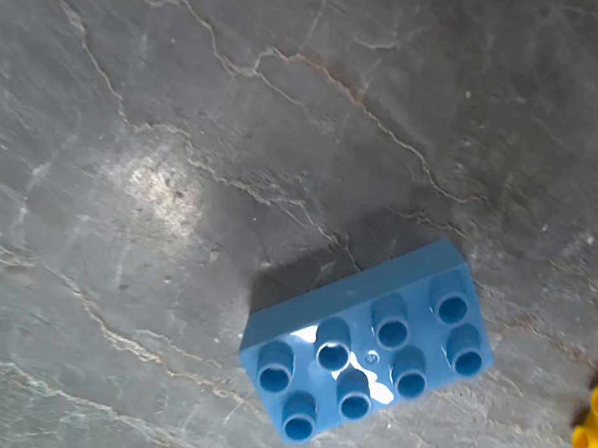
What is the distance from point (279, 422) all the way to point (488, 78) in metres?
0.104

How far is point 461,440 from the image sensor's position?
0.461ft

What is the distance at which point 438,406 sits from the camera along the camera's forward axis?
0.137m

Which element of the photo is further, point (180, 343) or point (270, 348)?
point (180, 343)

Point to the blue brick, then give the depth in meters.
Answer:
(366,349), 0.110 meters

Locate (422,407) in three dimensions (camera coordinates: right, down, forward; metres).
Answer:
(0.042, 0.058, 0.137)

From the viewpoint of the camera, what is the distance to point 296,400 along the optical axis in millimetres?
115

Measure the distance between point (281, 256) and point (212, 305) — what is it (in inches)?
0.98

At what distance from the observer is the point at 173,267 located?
5.01 inches

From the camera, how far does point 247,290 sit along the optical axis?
12.8 cm

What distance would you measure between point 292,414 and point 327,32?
0.300 ft

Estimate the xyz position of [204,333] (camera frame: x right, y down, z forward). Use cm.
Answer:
(-2.7, 3.1, 13.3)

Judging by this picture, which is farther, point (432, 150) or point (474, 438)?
point (474, 438)

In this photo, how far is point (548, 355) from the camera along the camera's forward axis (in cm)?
13.0

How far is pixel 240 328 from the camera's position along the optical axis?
5.18 inches

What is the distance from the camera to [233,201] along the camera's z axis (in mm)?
121

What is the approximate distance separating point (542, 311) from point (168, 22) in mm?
130
